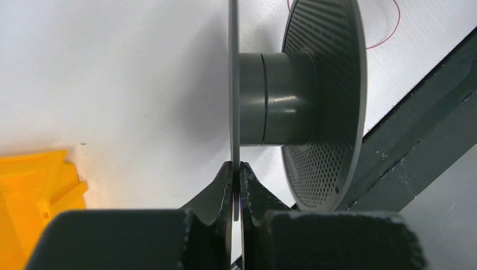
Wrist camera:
To extend this photo's scene beyond the gripper, continuing away from the dark perforated spool at (323, 33), should I add canvas on the right or left edge? left
Suppose a robot drags the yellow bin at (42, 188) a little to the right. Relative to the image, is that toward the centre or away from the centre? toward the centre
